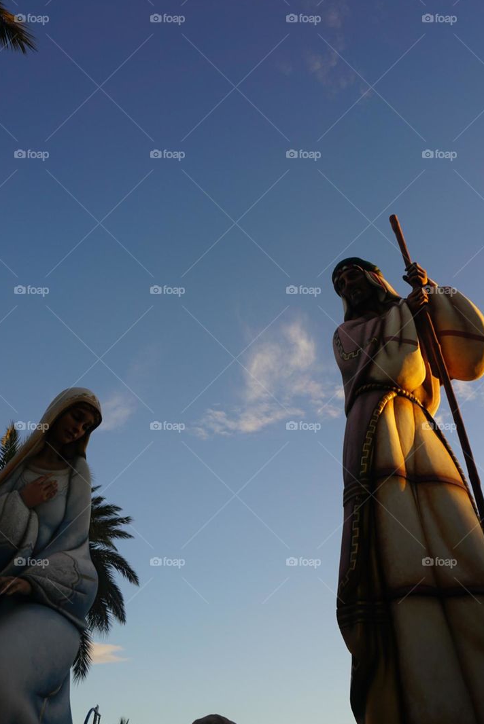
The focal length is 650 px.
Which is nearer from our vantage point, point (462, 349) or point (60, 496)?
point (60, 496)

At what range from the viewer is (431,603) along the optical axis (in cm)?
548

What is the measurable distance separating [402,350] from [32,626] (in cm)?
494

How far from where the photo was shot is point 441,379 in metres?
7.18

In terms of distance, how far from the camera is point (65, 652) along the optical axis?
3.68 m

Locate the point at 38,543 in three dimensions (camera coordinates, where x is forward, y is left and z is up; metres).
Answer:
(4.19, 1.31, -1.17)

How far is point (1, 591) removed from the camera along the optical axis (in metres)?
3.68

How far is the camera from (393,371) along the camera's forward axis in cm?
709

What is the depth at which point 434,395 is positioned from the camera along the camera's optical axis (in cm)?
755

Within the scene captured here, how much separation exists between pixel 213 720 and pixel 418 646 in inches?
79.1

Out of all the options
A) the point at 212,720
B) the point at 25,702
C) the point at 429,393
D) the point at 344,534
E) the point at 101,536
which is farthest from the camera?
the point at 101,536

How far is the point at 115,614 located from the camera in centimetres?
1762

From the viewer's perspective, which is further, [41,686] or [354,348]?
[354,348]

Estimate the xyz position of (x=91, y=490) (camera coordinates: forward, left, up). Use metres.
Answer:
(4.67, 1.08, -0.93)

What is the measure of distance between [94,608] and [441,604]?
13.5m

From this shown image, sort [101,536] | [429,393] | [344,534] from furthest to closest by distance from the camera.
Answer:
1. [101,536]
2. [429,393]
3. [344,534]

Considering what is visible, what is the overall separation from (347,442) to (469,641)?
231 cm

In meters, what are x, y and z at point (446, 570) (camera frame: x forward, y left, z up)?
(5.67, -1.81, -1.85)

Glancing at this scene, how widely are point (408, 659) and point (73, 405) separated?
3.38 m

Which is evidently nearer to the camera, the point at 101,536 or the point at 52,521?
the point at 52,521

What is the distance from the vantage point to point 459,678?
5143 millimetres

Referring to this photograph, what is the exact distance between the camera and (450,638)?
5347mm

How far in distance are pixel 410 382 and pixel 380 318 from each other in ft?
3.07
